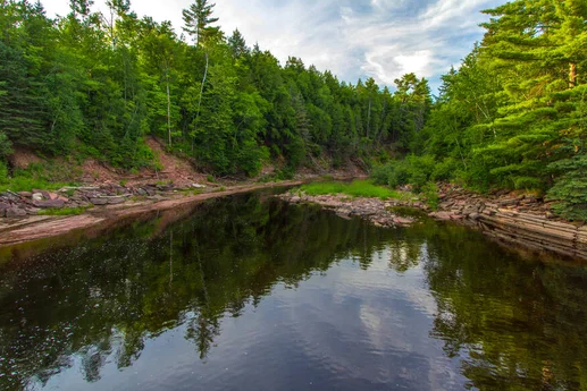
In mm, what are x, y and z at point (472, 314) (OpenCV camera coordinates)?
(4828, 3187, 7798)

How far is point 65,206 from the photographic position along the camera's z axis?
68.2ft

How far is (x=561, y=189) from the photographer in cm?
1422

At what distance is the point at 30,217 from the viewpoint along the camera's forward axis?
725 inches

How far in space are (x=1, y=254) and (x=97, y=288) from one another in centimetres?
617

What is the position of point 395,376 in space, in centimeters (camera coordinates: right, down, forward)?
(197, 347, 569)

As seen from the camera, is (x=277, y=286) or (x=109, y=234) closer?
(x=277, y=286)

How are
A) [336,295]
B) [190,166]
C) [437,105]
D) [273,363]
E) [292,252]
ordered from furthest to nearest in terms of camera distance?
[190,166]
[437,105]
[292,252]
[336,295]
[273,363]

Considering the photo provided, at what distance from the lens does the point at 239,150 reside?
145 ft

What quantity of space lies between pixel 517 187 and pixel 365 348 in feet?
64.0

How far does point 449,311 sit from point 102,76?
38895mm

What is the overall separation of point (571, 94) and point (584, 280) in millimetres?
10540

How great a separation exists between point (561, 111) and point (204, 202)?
2721 cm

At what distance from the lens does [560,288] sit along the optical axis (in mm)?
9158

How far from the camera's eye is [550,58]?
15083mm

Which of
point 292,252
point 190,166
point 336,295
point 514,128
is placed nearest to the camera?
point 336,295

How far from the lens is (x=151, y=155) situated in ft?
115

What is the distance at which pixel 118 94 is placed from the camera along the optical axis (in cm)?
3160

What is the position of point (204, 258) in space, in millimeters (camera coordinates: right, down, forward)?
(-3678, 2626, 12509)

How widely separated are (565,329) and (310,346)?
6.15 meters

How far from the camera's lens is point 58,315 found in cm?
798

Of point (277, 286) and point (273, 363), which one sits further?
point (277, 286)

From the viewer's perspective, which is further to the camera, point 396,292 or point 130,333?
point 396,292
